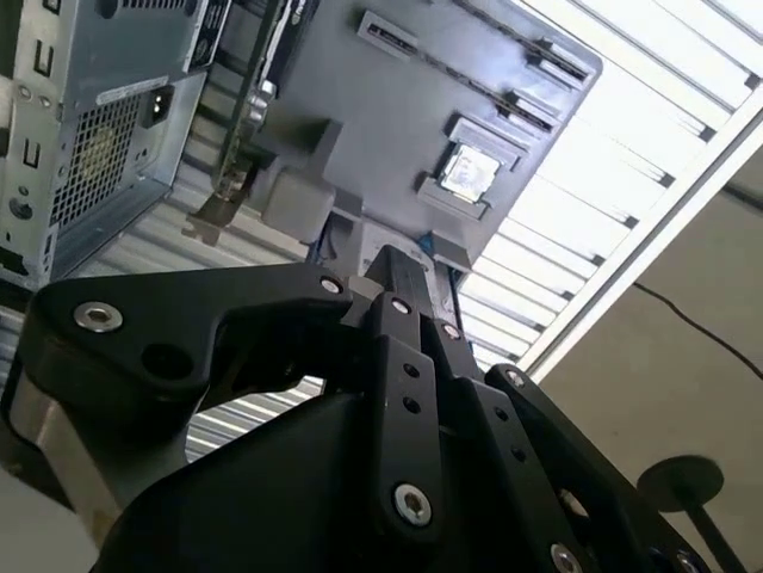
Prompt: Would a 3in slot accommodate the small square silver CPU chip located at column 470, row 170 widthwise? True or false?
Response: True.

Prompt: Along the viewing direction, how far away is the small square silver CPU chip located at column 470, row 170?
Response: 33.6cm.

